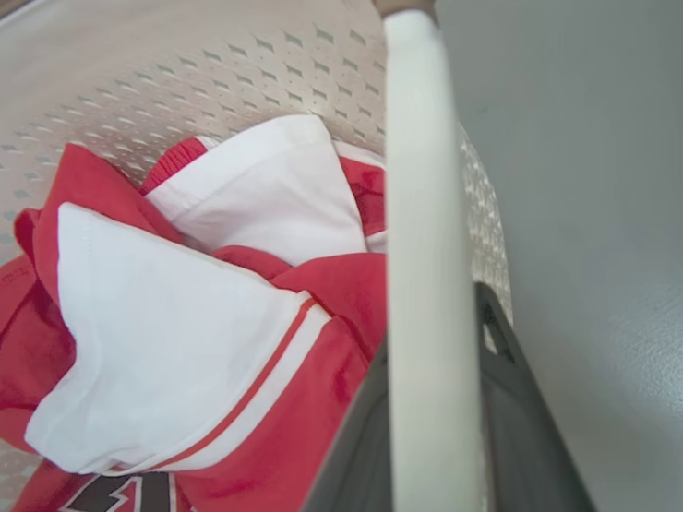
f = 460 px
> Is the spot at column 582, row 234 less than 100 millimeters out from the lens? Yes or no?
No
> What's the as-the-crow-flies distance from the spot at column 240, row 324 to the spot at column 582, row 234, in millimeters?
155 millimeters
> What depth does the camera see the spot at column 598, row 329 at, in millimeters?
186 millimeters
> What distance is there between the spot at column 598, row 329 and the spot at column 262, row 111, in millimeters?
176 millimeters
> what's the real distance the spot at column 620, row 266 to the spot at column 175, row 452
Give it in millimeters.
208 millimeters
